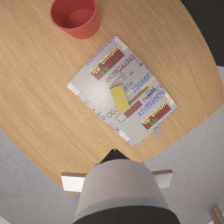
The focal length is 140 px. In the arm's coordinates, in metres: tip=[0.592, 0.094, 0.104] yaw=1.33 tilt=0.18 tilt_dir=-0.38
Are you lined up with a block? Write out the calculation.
Block: at (119, 98)
Spot straight below the gripper: (111, 104)
Gap right in the image ~ 0.018 m
Gap up in the image ~ 0.020 m
Image right, in the arm's axes = (cos(yaw), sin(yaw)) = (cos(1.33), sin(1.33)) = (0.238, 0.971)
Image up, in the arm's axes = (-sin(yaw), cos(yaw)) = (-0.971, 0.238)
Move = gap right * image right + gap up * image up = 0.018 * (0.238, 0.971) + 0.020 * (-0.971, 0.238) = (-0.015, 0.022) m
Goal = tip + move = (0.592, 0.094) + (-0.015, 0.022) = (0.577, 0.116) m
Distance to move = sqrt((-0.015)**2 + 0.022**2) = 0.027 m
Lined up (within 0.02 m)? 0.027 >= 0.02, so no
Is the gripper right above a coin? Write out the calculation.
Coin: at (157, 131)
Spot straight below the gripper: (111, 104)
Gap right in the image ~ 0.136 m
Gap up in the image ~ -0.085 m
Image right, in the arm's axes = (cos(yaw), sin(yaw)) = (cos(1.33), sin(1.33)) = (0.238, 0.971)
Image up, in the arm's axes = (-sin(yaw), cos(yaw)) = (-0.971, 0.238)
Move = gap right * image right + gap up * image up = 0.136 * (0.238, 0.971) + (-0.085) * (-0.971, 0.238) = (0.115, 0.112) m
Goal = tip + move = (0.592, 0.094) + (0.115, 0.112) = (0.707, 0.206) m
Distance to move = sqrt(0.115**2 + 0.112**2) = 0.161 m
Lined up (within 0.02 m)? 0.161 >= 0.02, so no
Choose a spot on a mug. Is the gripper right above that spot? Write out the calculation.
Mug: at (76, 17)
Spot straight below the gripper: (111, 104)
Gap right in the image ~ -0.084 m
Gap up in the image ~ 0.220 m
Image right, in the arm's axes = (cos(yaw), sin(yaw)) = (cos(1.33), sin(1.33)) = (0.238, 0.971)
Image up, in the arm's axes = (-sin(yaw), cos(yaw)) = (-0.971, 0.238)
Move = gap right * image right + gap up * image up = -0.084 * (0.238, 0.971) + 0.220 * (-0.971, 0.238) = (-0.234, -0.029) m
Goal = tip + move = (0.592, 0.094) + (-0.234, -0.029) = (0.358, 0.065) m
Distance to move = sqrt((-0.234)**2 + (-0.029)**2) = 0.236 m
Lined up (within 0.02 m)? 0.236 >= 0.02, so no
